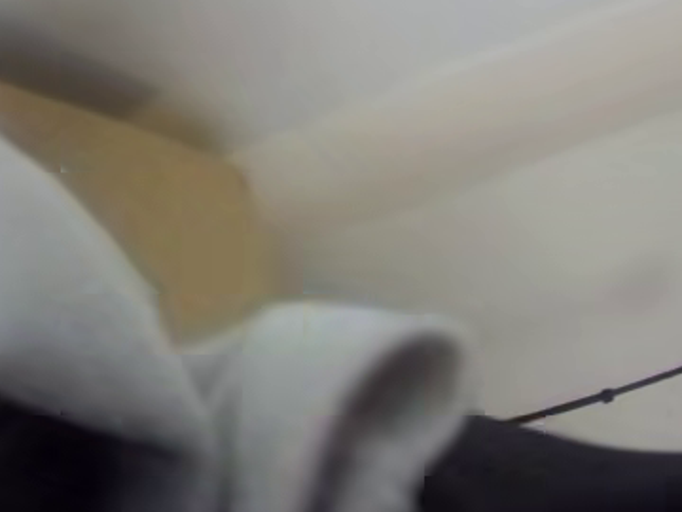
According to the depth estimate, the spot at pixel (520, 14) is 0.73 m from the camera.
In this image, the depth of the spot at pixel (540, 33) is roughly 0.80 m.
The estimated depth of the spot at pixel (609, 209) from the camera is 1.66 m.
